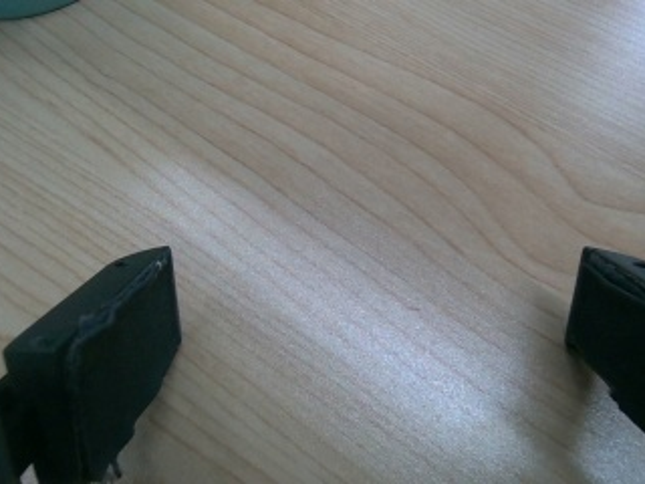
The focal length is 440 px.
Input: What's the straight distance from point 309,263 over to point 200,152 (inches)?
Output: about 1.9 in
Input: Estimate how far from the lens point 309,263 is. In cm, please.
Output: about 10.8 cm
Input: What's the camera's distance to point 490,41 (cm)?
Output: about 14.4 cm
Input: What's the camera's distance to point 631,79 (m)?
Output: about 0.135 m
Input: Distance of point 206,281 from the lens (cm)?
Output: about 10.7 cm
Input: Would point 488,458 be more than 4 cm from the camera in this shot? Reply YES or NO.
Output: YES
